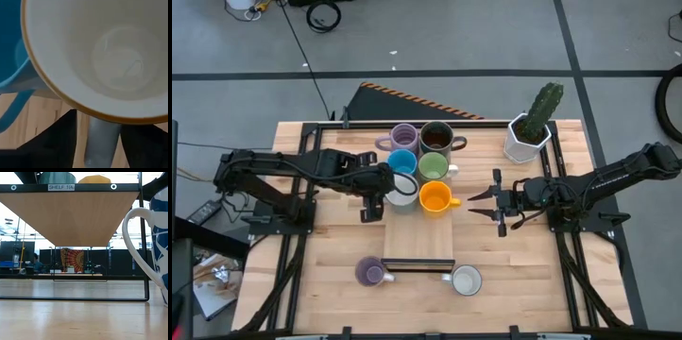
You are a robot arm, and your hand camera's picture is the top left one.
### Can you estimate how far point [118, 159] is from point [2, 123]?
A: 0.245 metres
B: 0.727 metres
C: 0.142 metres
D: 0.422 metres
A: 0.245 metres

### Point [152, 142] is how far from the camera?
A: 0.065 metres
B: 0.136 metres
A: 0.065 metres

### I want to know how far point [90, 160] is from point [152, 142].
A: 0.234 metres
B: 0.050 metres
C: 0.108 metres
B: 0.050 metres

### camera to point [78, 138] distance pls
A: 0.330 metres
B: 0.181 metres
A: 0.330 metres

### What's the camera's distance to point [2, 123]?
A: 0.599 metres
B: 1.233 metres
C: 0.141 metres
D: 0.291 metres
C: 0.141 metres

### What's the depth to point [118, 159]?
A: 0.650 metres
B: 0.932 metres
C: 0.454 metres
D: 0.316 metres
D: 0.316 metres

